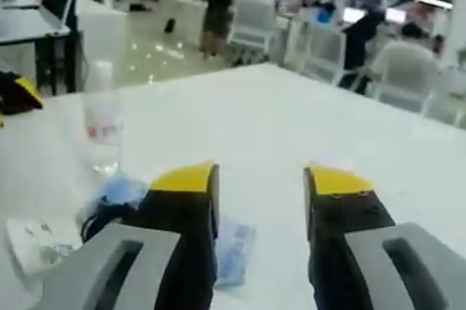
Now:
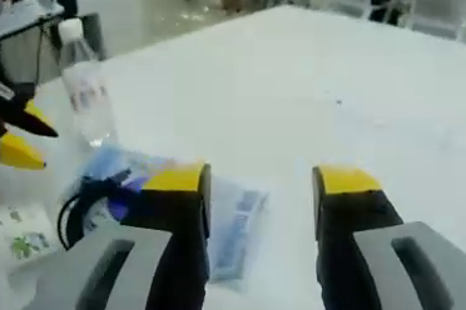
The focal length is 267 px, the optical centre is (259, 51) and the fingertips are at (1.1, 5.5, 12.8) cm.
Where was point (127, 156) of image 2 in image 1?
[136, 186]
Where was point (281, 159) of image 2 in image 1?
[266, 202]
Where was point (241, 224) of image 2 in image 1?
[238, 248]
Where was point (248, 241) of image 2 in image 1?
[245, 260]
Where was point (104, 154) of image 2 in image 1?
[117, 182]
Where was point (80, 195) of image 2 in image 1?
[98, 215]
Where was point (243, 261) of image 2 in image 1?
[243, 273]
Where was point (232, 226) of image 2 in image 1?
[230, 250]
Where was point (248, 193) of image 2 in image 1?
[242, 226]
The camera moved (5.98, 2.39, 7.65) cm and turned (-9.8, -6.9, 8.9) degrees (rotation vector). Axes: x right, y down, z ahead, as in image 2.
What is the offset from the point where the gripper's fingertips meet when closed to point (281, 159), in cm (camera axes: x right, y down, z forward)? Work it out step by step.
Match in image 1: (266, 202)
Lens distortion: too large to triangulate
Depth ~ 31.3 cm
Right of the camera ~ 2.7 cm
Down from the camera ~ 13.5 cm
From the fingertips = (right, down, depth) - fingertips = (2.7, 13.5, 31.3) - (1.1, 5.5, 12.8) = (1.6, 8.0, 18.5) cm
Would closing now pinch that exact spot? no
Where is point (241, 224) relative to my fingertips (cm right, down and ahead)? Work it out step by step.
Match in image 1: (238, 248)
Lens distortion: too large to triangulate
Depth ~ 20.9 cm
Right of the camera ~ -1.7 cm
Down from the camera ~ 16.1 cm
From the fingertips = (right, down, depth) - fingertips = (-1.7, 16.1, 20.9) - (1.1, 5.5, 12.8) = (-2.8, 10.6, 8.1) cm
Would closing now pinch that exact spot? no
